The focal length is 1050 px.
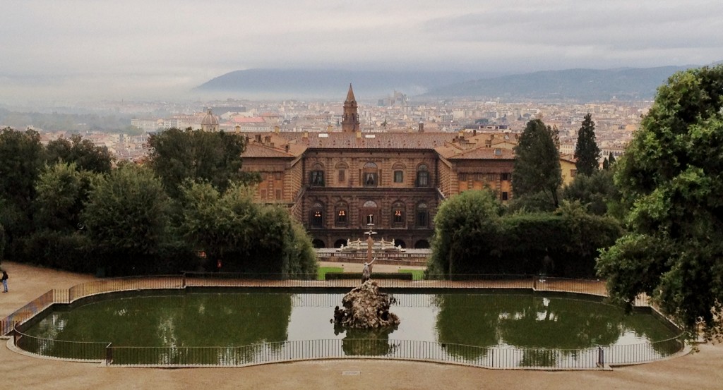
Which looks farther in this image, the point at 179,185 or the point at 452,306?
the point at 179,185

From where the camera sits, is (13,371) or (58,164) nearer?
(13,371)

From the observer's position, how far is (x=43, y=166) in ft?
158

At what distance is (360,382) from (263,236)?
17.7m

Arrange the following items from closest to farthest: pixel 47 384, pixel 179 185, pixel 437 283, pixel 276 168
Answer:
1. pixel 47 384
2. pixel 437 283
3. pixel 179 185
4. pixel 276 168

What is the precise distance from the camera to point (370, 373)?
27016mm

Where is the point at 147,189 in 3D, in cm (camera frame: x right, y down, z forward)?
(-897, -24, 4388)

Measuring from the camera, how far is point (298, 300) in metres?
38.9

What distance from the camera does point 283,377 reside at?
87.2 feet

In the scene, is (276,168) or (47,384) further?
(276,168)

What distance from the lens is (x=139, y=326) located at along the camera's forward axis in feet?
113

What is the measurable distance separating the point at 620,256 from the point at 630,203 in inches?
127

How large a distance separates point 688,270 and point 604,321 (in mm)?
11094

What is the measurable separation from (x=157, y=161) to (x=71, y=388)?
2938 centimetres

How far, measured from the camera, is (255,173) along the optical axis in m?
58.7

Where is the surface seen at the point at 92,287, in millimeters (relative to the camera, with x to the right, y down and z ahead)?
(-10146, 3493, 39594)

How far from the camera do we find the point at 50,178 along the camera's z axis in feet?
149

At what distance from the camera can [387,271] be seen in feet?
173

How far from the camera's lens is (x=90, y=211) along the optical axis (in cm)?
4388

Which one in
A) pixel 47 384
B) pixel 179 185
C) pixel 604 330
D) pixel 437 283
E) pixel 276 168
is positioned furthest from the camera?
pixel 276 168

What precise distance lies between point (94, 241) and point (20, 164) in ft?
26.3

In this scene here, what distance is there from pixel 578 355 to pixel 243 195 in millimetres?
19420

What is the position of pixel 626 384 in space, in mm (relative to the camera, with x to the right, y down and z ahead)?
(6615, 4721, 26156)
